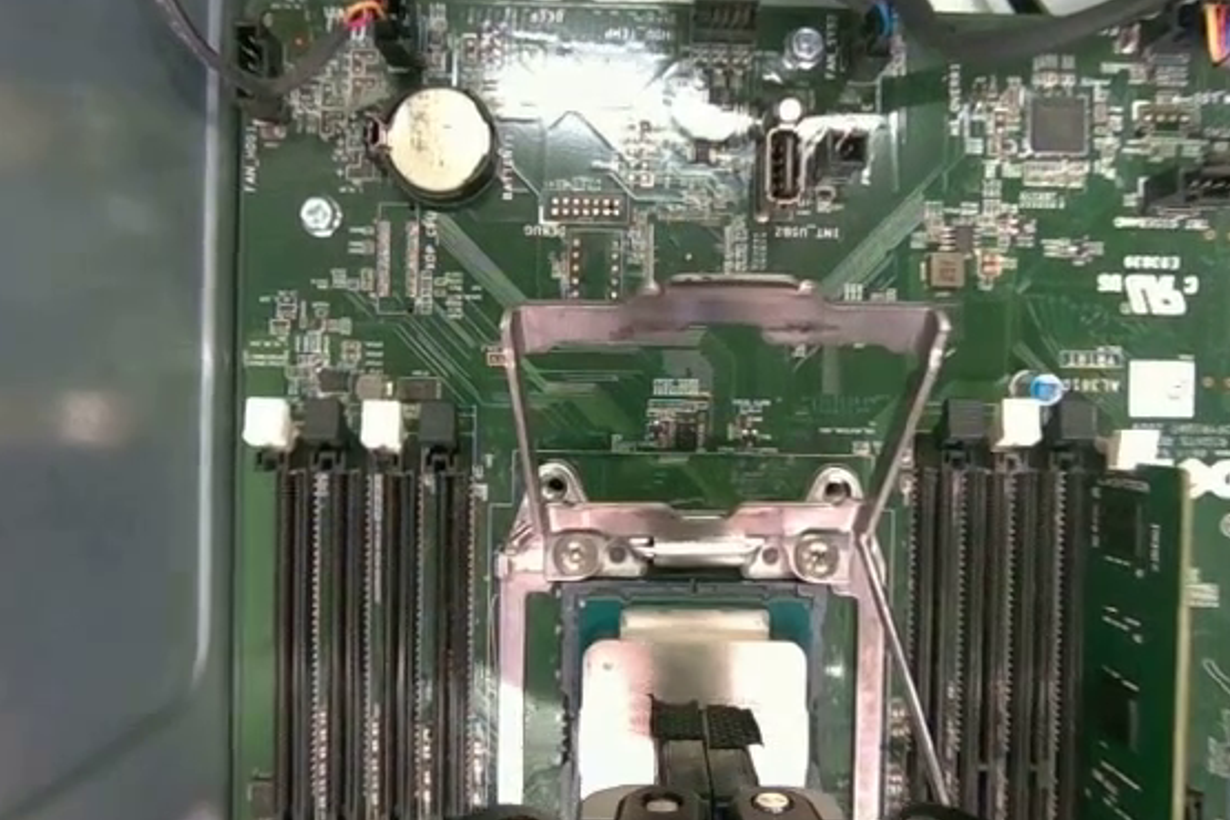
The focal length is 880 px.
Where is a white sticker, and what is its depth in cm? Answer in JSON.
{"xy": [1157, 384], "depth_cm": 17.9}
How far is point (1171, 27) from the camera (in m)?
0.174
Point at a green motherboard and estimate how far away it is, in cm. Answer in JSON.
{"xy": [517, 260], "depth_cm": 17.6}
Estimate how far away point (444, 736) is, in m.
0.174
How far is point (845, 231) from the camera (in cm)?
17.7
